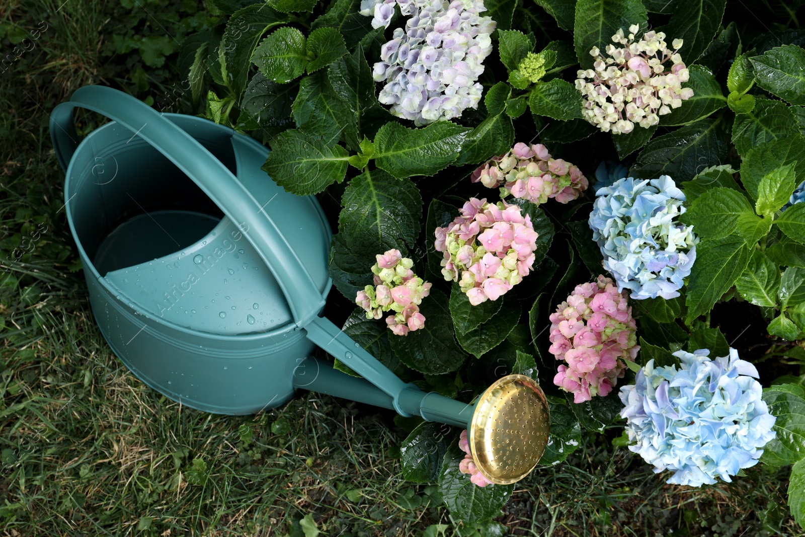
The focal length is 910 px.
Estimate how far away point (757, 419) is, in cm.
76.0
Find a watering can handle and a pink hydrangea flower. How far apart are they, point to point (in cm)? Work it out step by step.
Watering can handle: at (202, 177), depth: about 78.7 cm
Pink hydrangea flower: at (591, 339), depth: about 86.5 cm
Offset in the image plane: about 38.3 cm
Depth offset = 86.5 - 78.7 = 7.8 cm
Distance = sqrt(offset in the image plane^2 + depth offset^2) = sqrt(38.3^2 + 7.8^2) = 39.1 cm
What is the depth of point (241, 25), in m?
0.911
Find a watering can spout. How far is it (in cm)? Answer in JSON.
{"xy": [485, 421], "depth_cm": 79.7}
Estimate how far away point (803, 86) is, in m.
0.812
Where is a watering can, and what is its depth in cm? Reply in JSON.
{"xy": [235, 279], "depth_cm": 89.0}
